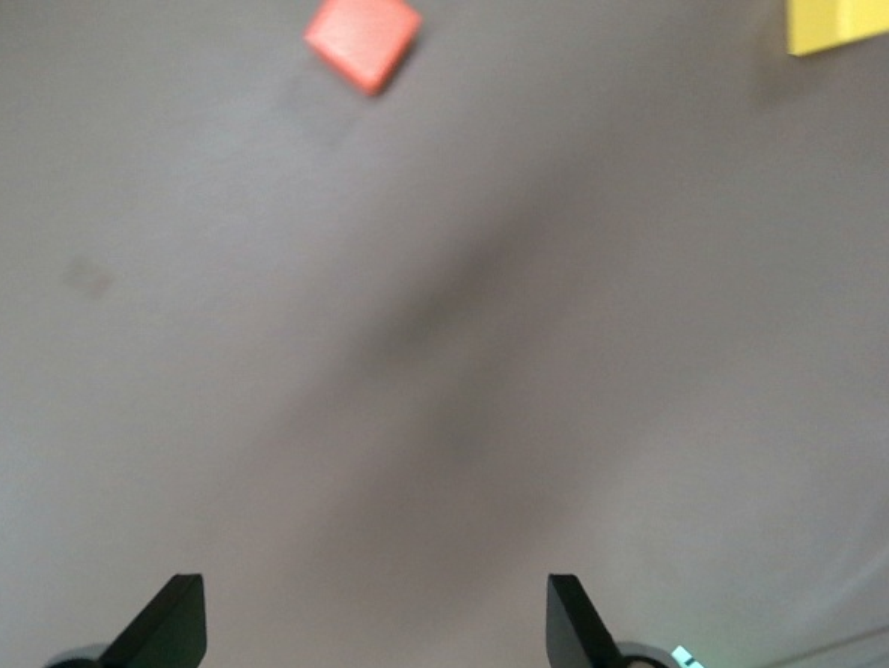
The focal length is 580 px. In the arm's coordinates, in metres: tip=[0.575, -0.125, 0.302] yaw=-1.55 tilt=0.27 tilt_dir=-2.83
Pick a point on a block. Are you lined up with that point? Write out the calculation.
Block: pixel (361, 36)
Spot straight below the gripper: (368, 315)
Offset right in the picture ~ 0.004 m
Offset up in the picture ~ 0.185 m
Picture right, in the arm's axes = (cos(yaw), sin(yaw)) = (cos(-1.55), sin(-1.55)) = (0.021, -1.000)
Picture up, in the arm's axes = (-sin(yaw), cos(yaw)) = (1.000, 0.021)
Move = offset right * picture right + offset up * picture up = 0.004 * (0.021, -1.000) + 0.185 * (1.000, 0.021) = (0.185, 0.000) m
Target = tip + move = (0.575, -0.125) + (0.185, 0.000) = (0.760, -0.125) m
Distance to move = sqrt(0.185**2 + 0.000**2) = 0.185 m
Lined up (within 0.02 m)? 0.185 >= 0.02, so no
